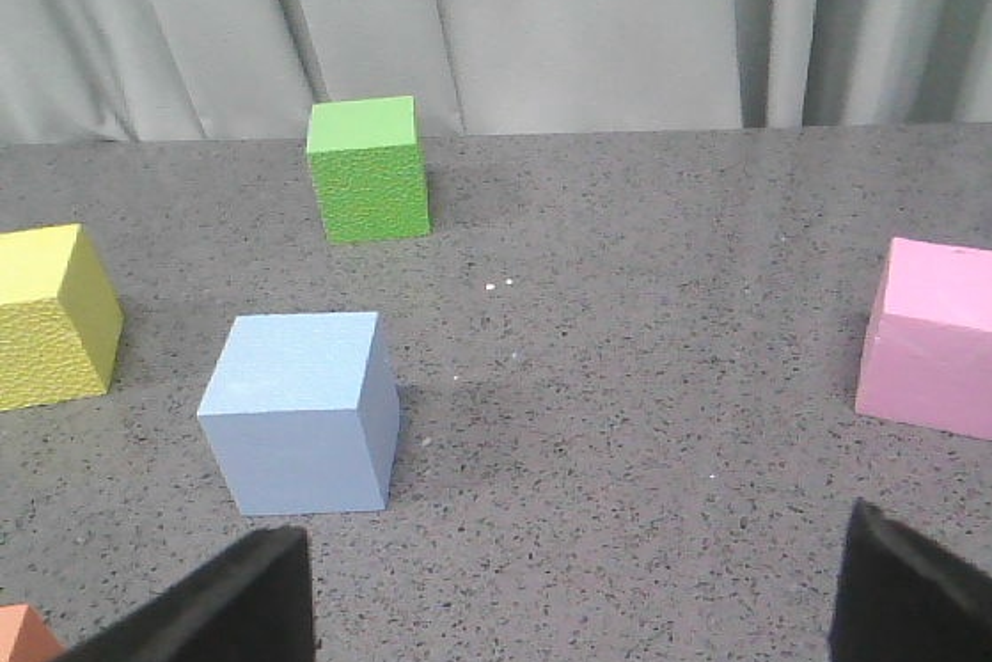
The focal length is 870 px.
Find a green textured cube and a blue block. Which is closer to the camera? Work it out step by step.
Green textured cube: pixel (364, 155), depth ≈ 48.7 cm
Blue block: pixel (297, 416), depth ≈ 33.1 cm
Depths: 33.1 < 48.7
Closer: blue block
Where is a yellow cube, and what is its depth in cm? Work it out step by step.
Pixel: (61, 315)
Opposite edges: (61, 226), (61, 400)
Size in pixels = 400 − 226 = 174 px
Physical size ≈ 8.5 cm
Depth = focal length × physical size ÷ size in pixels = 870 × 8.5 ÷ 174 = 42.5 cm
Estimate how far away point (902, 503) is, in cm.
36.5
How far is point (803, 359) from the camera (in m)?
0.43
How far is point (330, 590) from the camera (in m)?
0.34
